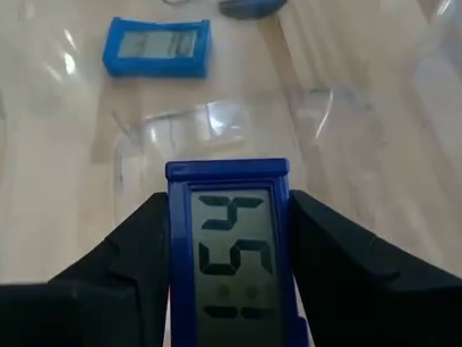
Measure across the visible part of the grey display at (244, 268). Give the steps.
Physical size ≈ 1.9 cm
Opposite edges: (195, 271), (274, 267)
Apparent size = √((274 − 195)² + (271 − 267)²) = 79 px
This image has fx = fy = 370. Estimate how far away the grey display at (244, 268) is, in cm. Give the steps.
Depth = focal length × physical size ÷ apparent size = 370 × 1.9 ÷ 79 = 8.9 cm
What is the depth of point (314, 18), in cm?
23.4
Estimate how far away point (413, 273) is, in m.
0.060
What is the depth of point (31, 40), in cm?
25.3
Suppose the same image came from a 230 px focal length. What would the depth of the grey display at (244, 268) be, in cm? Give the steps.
Depth = focal length × physical size ÷ apparent size = 230 × 1.9 ÷ 79 = 5.5 cm
